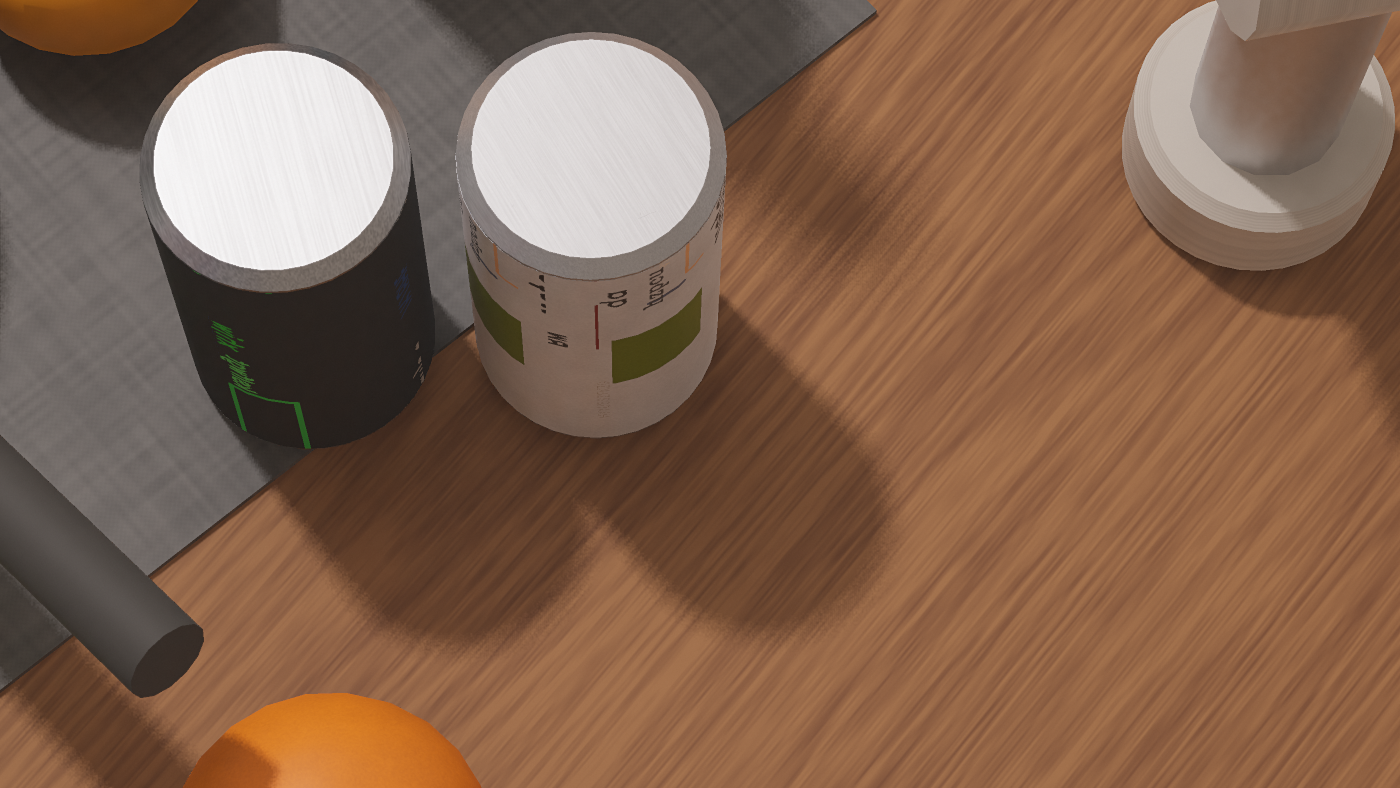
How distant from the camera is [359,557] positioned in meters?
0.99

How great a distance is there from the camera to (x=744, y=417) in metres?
1.00

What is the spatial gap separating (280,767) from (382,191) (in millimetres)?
142

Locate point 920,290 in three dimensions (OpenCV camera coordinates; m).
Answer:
(0.061, -0.029, 1.016)

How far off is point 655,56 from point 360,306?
9.5cm

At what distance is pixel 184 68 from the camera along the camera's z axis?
40.68 inches

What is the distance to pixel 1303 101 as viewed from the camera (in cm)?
94.7

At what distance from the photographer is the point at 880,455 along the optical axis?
99.9cm

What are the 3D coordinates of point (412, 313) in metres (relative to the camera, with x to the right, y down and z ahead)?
(-0.074, -0.021, 0.949)

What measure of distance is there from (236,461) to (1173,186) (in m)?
0.26

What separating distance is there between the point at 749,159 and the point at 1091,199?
0.315ft

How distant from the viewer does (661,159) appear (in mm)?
893

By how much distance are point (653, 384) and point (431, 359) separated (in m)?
0.07

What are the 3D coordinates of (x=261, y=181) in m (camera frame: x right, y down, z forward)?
(-0.106, -0.051, 0.889)

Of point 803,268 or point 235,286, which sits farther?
point 803,268

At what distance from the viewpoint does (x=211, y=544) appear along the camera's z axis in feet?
3.24

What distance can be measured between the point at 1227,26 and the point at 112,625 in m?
0.32

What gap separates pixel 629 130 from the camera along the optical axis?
2.937 feet

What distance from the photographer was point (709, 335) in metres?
0.98

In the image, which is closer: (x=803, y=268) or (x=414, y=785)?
(x=414, y=785)
